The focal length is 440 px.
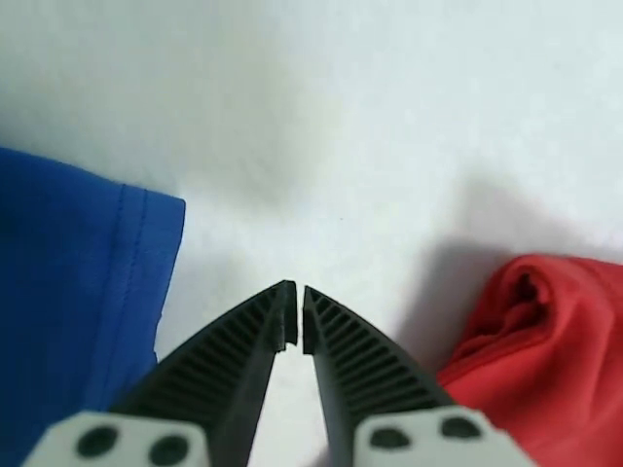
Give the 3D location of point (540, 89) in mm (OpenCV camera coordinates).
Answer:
(65, -43, 131)

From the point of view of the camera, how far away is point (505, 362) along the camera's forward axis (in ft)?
0.412

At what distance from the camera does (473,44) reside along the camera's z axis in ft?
0.414

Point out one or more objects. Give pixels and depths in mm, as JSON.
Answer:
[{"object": "blue shirt", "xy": [68, 283], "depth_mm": 138}, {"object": "red shirt", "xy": [527, 331], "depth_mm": 121}]

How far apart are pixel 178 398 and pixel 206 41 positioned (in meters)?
0.096

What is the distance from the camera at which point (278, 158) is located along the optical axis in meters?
0.138

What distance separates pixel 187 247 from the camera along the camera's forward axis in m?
0.149

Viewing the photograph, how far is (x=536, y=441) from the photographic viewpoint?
133 millimetres

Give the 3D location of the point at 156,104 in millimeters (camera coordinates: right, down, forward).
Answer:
(-49, -39, 132)

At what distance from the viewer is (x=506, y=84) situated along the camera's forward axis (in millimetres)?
130

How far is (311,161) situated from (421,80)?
0.041m

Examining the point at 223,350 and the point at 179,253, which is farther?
the point at 179,253

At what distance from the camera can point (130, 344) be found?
5.85 inches

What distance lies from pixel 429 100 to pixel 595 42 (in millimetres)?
49

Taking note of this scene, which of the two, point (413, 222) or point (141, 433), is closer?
point (141, 433)

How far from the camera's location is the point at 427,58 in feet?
0.418

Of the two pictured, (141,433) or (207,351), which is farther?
(207,351)

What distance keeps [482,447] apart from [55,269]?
0.422ft
